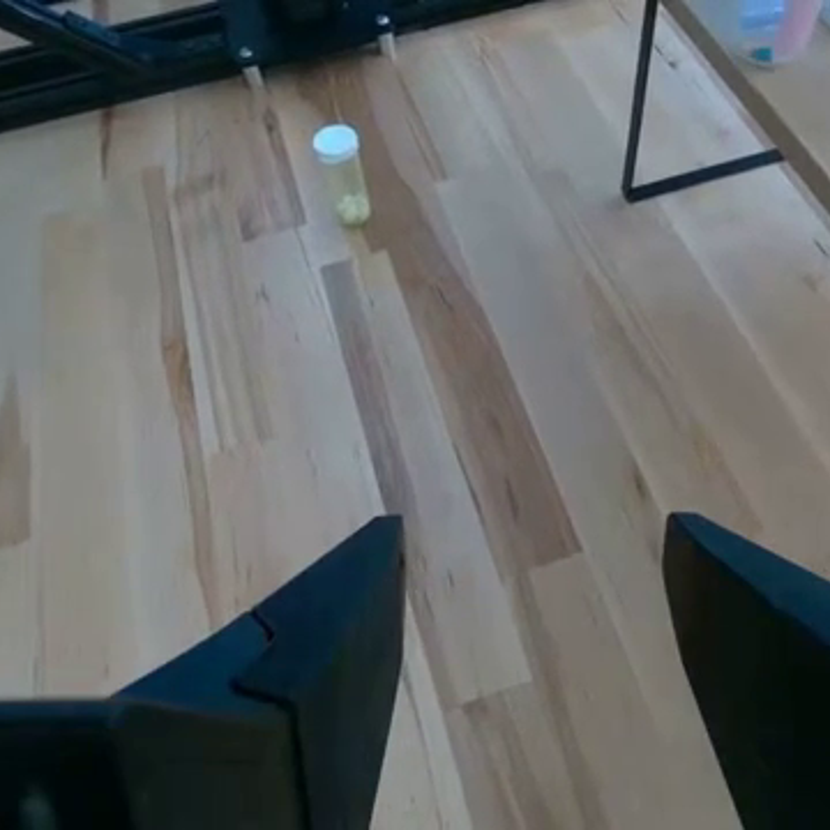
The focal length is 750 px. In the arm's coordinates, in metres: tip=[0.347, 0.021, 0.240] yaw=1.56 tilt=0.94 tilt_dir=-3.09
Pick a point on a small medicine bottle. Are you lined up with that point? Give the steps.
Small medicine bottle: at (335, 139)
Going straight down, the gripper lands at: (549, 781)
Error right in the picture ≈ -0.109 m
Error up in the picture ≈ 0.338 m
Picture right, in the arm's axes = (cos(yaw), sin(yaw)) = (cos(1.56), sin(1.56)) = (0.011, 1.000)
Picture up, in the arm's axes = (-sin(yaw), cos(yaw)) = (-1.000, 0.011)
Move = error right × picture right + error up × picture up = -0.109 × (0.011, 1.000) + 0.338 × (-1.000, 0.011) = (-0.339, -0.105) m
New position = tip + move = (0.347, 0.021) + (-0.339, -0.105) = (0.008, -0.084) m
Length of the move = √((-0.339)² + (-0.105)²) = 0.355 m
Lined up (within 0.02 m)? 0.355 ≥ 0.02, so no
